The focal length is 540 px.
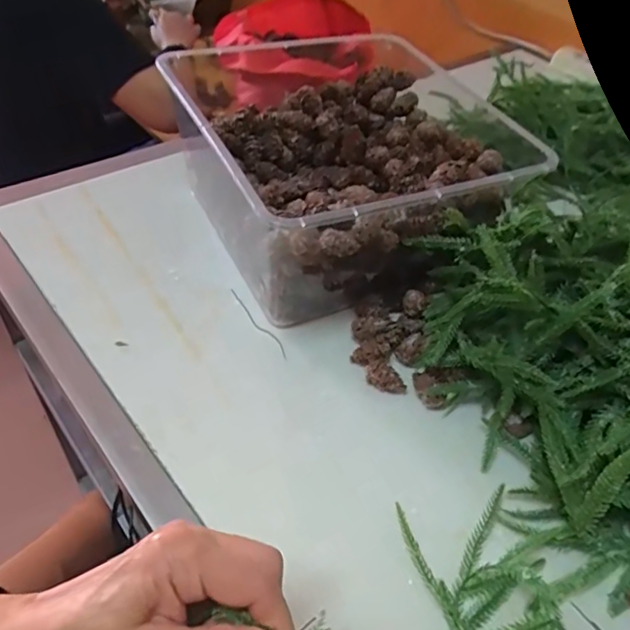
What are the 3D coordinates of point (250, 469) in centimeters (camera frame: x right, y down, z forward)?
(-4.9, 11.7, 40.8)

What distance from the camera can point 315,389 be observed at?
472mm

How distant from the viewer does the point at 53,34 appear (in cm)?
89.3

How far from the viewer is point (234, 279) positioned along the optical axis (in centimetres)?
54.1

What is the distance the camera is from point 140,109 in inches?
33.71

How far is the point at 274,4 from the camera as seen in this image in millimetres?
1112

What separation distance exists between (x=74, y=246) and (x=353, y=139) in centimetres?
31.5

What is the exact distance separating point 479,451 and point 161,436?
255 millimetres

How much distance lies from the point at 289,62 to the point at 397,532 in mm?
1012

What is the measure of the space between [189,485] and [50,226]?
0.334m

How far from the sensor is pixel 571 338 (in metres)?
0.425

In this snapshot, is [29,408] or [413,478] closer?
[413,478]

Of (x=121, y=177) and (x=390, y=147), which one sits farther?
(x=121, y=177)

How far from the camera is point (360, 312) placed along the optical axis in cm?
51.1

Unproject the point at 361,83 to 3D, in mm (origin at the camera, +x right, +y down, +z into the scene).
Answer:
(54, -269, 626)

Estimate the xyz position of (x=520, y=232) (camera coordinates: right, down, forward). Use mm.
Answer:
(170, -68, 445)

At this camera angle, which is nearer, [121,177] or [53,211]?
[53,211]

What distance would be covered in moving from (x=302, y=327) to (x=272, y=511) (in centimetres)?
18.6

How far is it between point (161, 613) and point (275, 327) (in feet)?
0.993

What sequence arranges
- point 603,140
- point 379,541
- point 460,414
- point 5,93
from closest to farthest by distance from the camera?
point 379,541 → point 460,414 → point 603,140 → point 5,93

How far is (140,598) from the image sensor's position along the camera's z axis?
229mm

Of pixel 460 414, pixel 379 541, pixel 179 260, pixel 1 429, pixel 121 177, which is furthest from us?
pixel 1 429

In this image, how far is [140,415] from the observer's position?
43.1 cm
